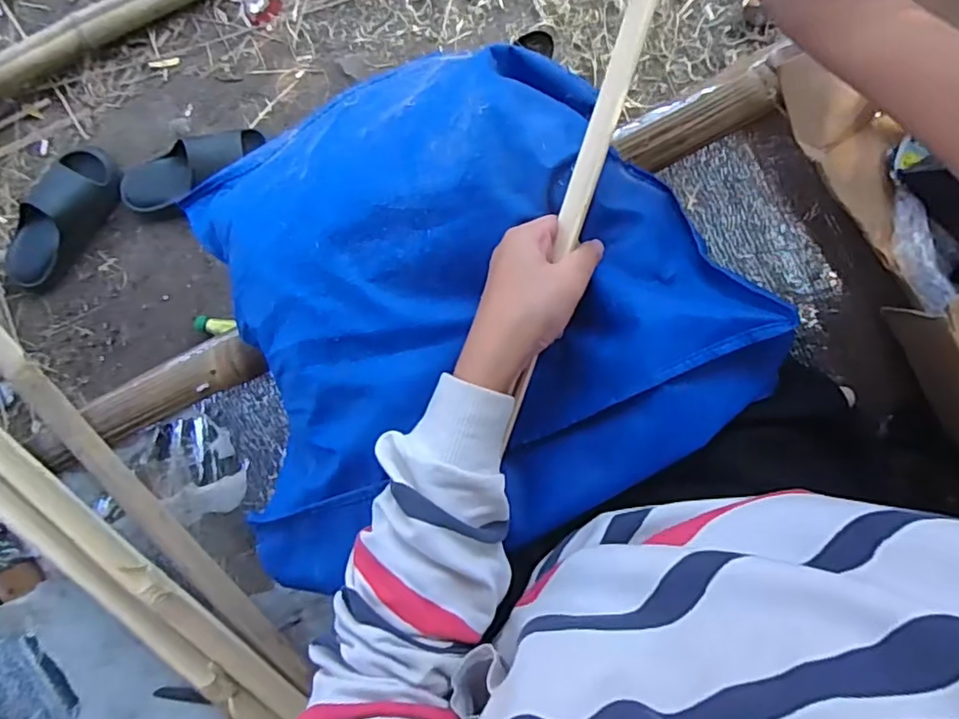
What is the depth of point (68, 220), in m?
1.07
